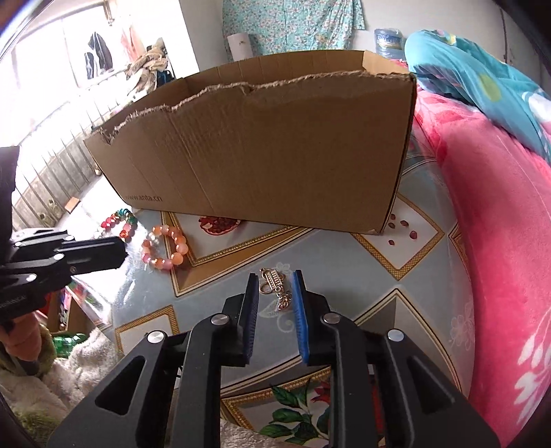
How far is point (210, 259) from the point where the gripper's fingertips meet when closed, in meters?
0.062

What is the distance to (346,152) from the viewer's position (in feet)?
0.335

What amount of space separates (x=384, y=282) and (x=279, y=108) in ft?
0.401

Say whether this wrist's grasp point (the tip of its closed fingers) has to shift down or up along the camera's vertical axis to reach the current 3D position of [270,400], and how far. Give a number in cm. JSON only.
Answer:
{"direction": "down", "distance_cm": 6.1}

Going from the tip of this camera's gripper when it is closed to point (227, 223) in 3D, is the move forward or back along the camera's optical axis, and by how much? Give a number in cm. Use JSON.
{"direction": "forward", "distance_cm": 5.4}

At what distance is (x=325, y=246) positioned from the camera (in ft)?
0.496

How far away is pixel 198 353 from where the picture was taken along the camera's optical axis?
0.197 feet

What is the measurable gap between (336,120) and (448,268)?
133 millimetres

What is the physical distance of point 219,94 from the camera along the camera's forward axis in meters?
0.092

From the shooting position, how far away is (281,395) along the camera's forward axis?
0.092m

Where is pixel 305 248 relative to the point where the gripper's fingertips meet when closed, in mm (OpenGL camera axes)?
(22, 22, -25)

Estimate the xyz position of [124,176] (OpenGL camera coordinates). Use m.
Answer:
(-0.158, 0.055, -0.180)

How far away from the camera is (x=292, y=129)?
0.330 feet

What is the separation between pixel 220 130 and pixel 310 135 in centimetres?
5.2

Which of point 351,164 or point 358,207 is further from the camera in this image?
point 358,207

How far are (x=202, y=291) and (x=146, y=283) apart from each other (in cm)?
6.0

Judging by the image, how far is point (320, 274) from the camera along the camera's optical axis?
13.8 centimetres

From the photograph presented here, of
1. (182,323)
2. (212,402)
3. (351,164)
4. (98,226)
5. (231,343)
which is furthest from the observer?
(98,226)

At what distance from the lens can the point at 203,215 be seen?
19.5cm

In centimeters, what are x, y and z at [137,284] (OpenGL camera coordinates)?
(-12.1, -5.0, -15.7)

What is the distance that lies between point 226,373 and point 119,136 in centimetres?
19.6

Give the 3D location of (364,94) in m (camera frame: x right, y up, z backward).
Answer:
(0.041, 0.060, -0.075)

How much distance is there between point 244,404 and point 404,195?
0.673 ft

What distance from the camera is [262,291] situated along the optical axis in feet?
0.453

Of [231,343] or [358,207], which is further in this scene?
[358,207]

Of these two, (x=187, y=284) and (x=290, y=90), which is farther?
(x=187, y=284)

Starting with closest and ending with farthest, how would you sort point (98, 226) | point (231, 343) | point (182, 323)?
point (231, 343) < point (182, 323) < point (98, 226)
